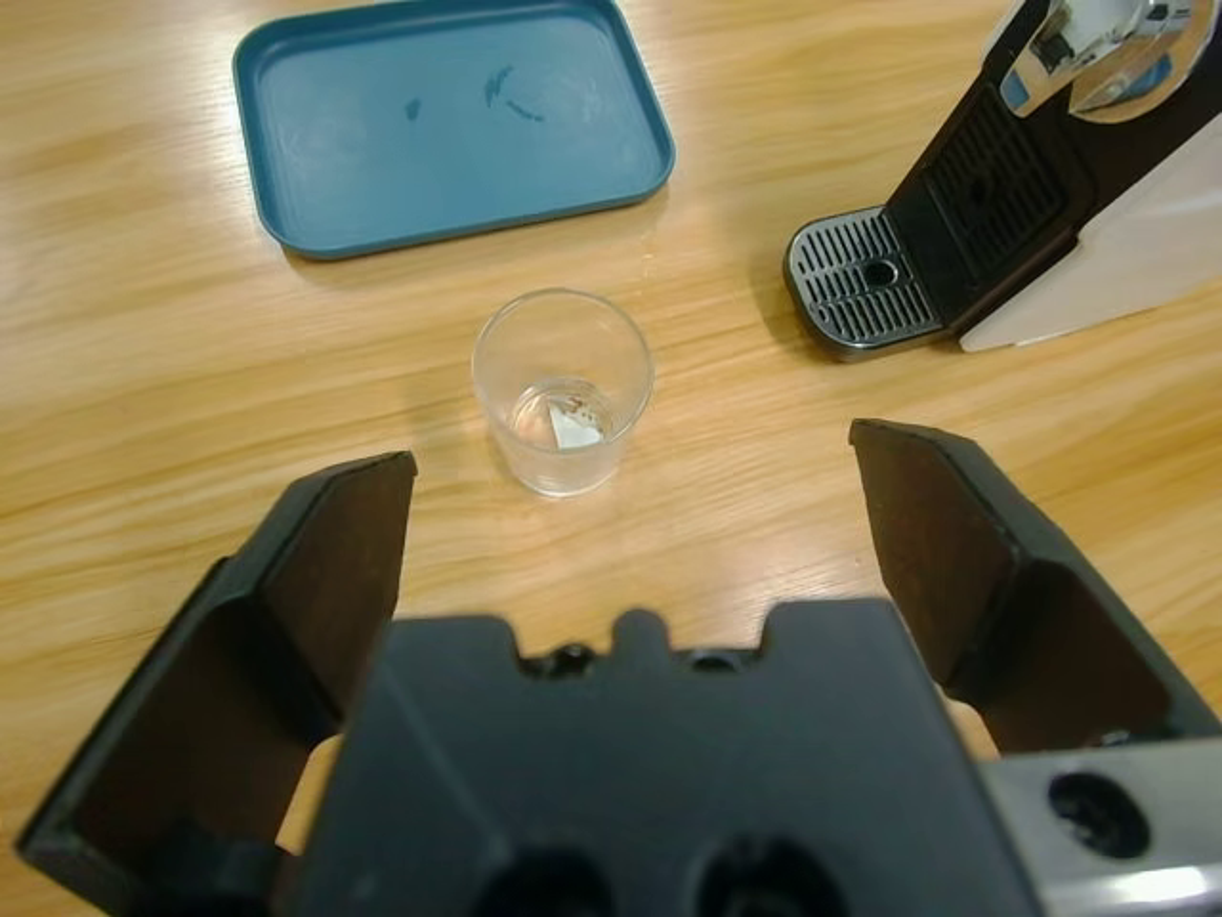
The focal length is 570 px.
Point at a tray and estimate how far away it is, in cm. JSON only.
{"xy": [426, 119], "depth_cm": 34.0}
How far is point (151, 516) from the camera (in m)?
0.270
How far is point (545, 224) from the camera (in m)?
0.335
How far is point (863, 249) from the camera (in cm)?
32.6
